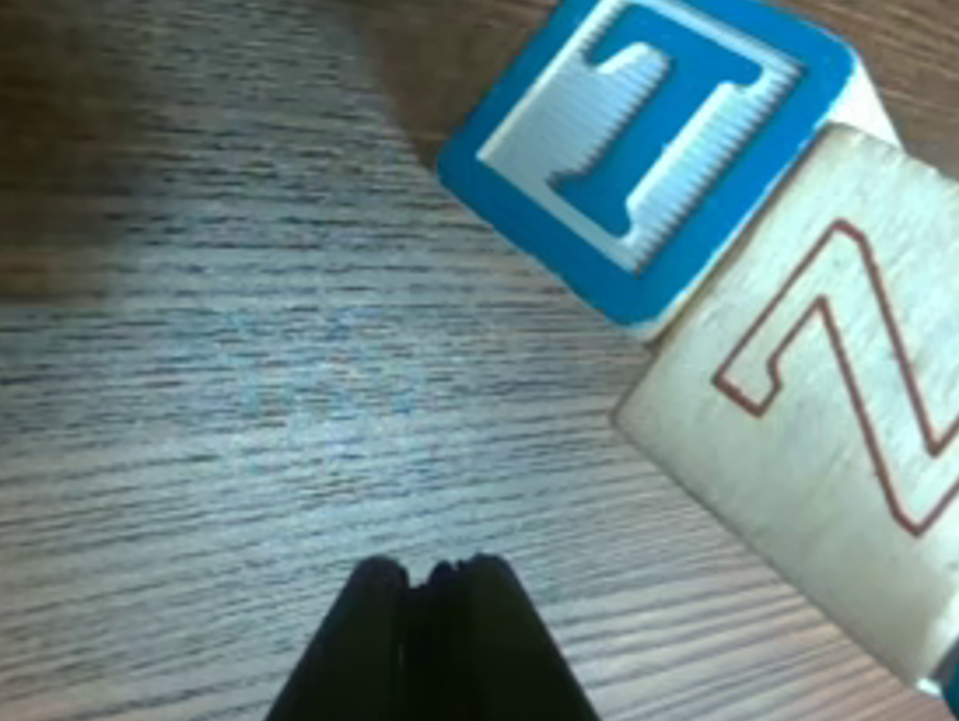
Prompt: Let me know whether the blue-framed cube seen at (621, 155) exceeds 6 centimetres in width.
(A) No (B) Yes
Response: (A) No

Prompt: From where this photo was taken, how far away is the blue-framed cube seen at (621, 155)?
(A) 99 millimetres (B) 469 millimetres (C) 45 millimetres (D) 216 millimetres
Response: (A) 99 millimetres

